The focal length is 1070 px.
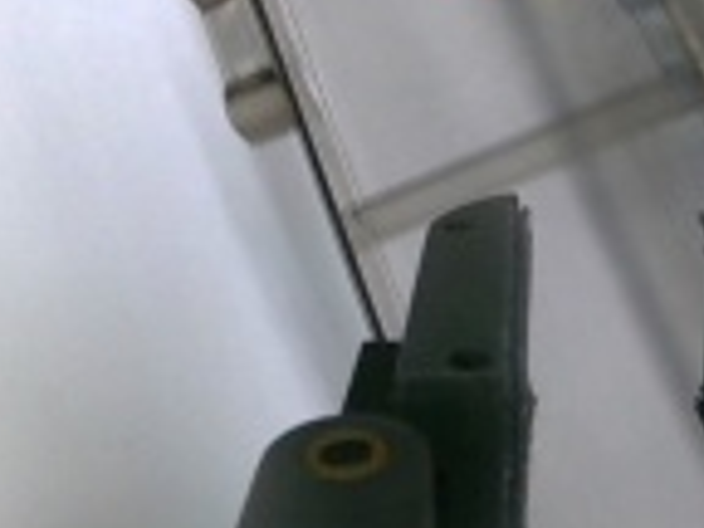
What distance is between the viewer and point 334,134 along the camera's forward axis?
9.90 inches

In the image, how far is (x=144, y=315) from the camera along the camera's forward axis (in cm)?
25.0

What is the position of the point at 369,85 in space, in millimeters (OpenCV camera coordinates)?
(5, -42, 253)

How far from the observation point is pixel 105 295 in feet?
0.830

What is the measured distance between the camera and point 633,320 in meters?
0.226

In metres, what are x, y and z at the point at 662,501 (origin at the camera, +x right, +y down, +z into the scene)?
(0.065, 0.049, 0.216)

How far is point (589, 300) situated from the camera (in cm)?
22.9

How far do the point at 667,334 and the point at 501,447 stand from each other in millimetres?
160

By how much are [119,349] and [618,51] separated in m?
0.132

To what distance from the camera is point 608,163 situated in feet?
0.774

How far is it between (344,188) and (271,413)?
0.052 meters

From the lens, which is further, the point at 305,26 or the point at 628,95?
the point at 305,26

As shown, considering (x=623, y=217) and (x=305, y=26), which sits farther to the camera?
(x=305, y=26)

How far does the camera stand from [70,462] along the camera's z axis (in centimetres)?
24.5

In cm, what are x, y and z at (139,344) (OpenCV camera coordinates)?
(-4.6, 1.8, 24.8)

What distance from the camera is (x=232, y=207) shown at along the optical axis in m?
0.252

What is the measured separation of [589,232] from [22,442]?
0.435 ft

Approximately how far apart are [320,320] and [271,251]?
0.020 meters

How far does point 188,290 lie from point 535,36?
0.099m

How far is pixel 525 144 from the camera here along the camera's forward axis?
0.241m
